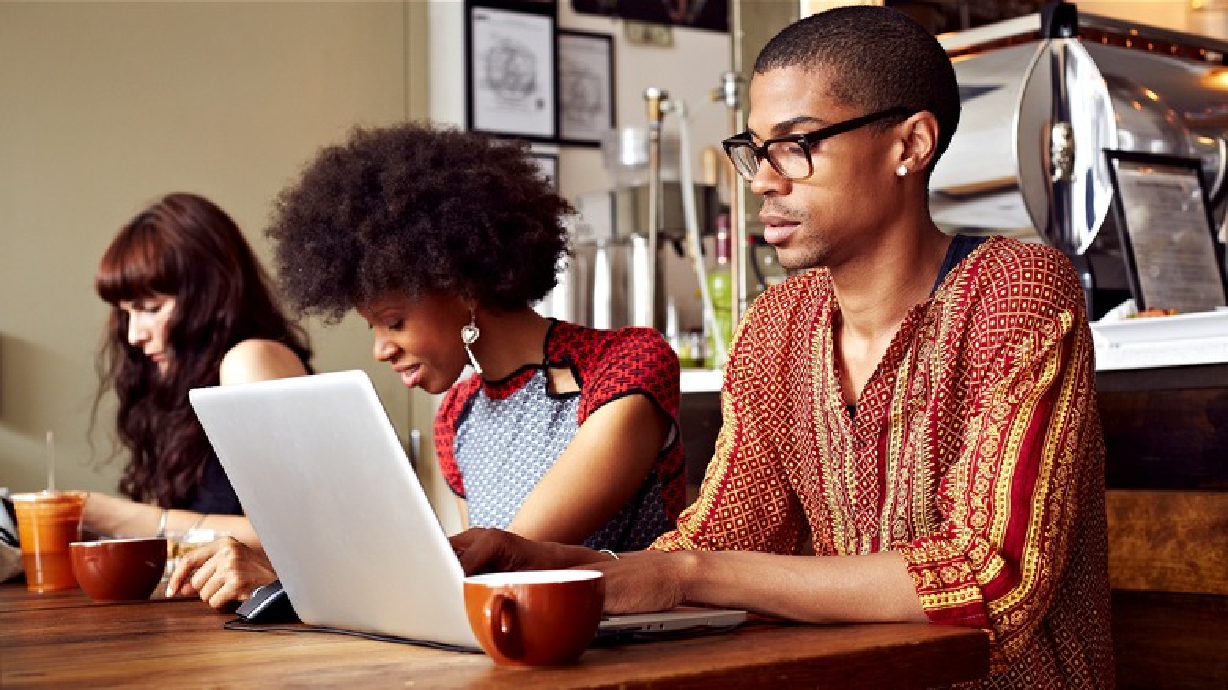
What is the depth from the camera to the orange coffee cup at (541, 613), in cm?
95.2
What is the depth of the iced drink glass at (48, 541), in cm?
172.6
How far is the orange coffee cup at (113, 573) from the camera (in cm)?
153.8
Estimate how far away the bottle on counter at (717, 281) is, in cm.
334.4
